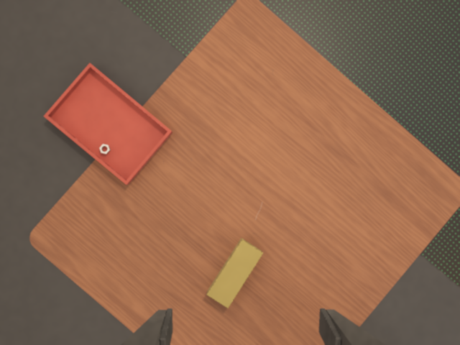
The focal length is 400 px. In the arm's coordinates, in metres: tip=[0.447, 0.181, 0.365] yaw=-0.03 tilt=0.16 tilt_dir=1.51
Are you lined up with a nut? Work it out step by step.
Nut: at (102, 146)
Going straight down, the gripper lands at: (225, 232)
Gap right in the image ≈ -0.136 m
Gap up in the image ≈ 0.094 m
Image right, in the arm's axes = (cos(yaw), sin(yaw)) = (cos(-0.03), sin(-0.03)) = (1.000, -0.030)
Image up, in the arm's axes = (-sin(yaw), cos(yaw)) = (0.030, 1.000)
Move = gap right × image right + gap up × image up = -0.136 × (1.000, -0.030) + 0.094 × (0.030, 1.000) = (-0.133, 0.098) m
New position = tip + move = (0.447, 0.181) + (-0.133, 0.098) = (0.314, 0.279) m
Distance to move = √((-0.133)² + 0.098²) = 0.165 m
Lined up (within 0.02 m)? 0.165 ≥ 0.02, so no
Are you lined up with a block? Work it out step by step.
Block: at (234, 272)
Going straight down, the gripper lands at: (225, 232)
Gap right in the image ≈ 0.010 m
Gap up in the image ≈ -0.041 m
Image right, in the arm's axes = (cos(yaw), sin(yaw)) = (cos(-0.03), sin(-0.03)) = (1.000, -0.030)
Image up, in the arm's axes = (-sin(yaw), cos(yaw)) = (0.030, 1.000)
Move = gap right × image right + gap up × image up = 0.010 × (1.000, -0.030) + (-0.041) × (0.030, 1.000) = (0.009, -0.041) m
New position = tip + move = (0.447, 0.181) + (0.009, -0.041) = (0.456, 0.140) m
Distance to move = √(0.009² + (-0.041)²) = 0.042 m
Lined up (within 0.02 m)? 0.042 ≥ 0.02, so no
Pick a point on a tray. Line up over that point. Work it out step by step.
Tray: at (108, 123)
Going straight down, the gripper lands at: (225, 232)
Gap right in the image ≈ -0.132 m
Gap up in the image ≈ 0.121 m
Image right, in the arm's axes = (cos(yaw), sin(yaw)) = (cos(-0.03), sin(-0.03)) = (1.000, -0.030)
Image up, in the arm's axes = (-sin(yaw), cos(yaw)) = (0.030, 1.000)
Move = gap right × image right + gap up × image up = -0.132 × (1.000, -0.030) + 0.121 × (0.030, 1.000) = (-0.128, 0.125) m
New position = tip + move = (0.447, 0.181) + (-0.128, 0.125) = (0.319, 0.306) m
Distance to move = √((-0.128)² + 0.125²) = 0.179 m
Already lined up (within 0.02 m)? 0.179 ≥ 0.02, so no
